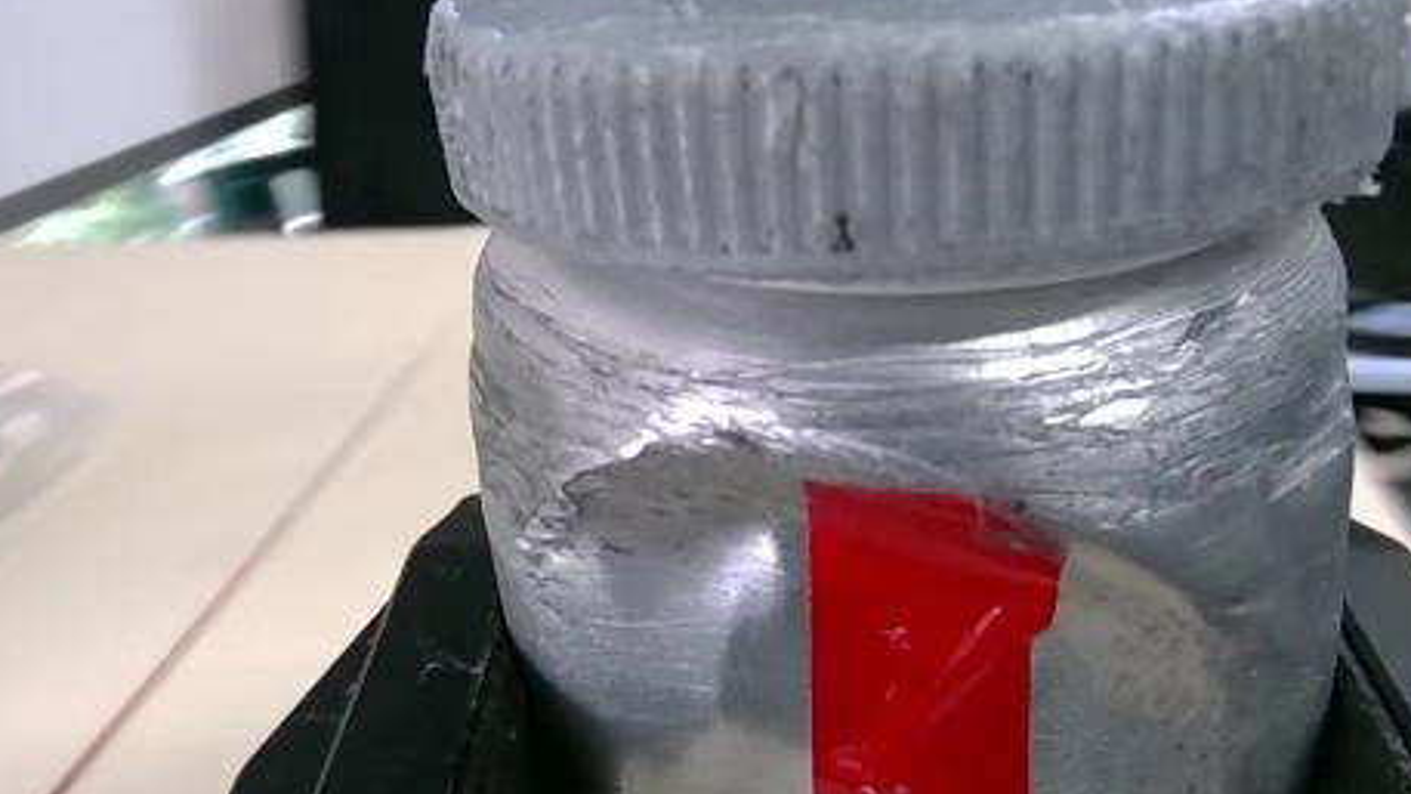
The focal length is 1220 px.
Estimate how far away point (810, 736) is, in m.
0.060
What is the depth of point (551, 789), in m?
0.074
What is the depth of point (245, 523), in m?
0.419
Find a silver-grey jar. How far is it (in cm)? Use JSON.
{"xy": [918, 424], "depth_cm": 5.5}
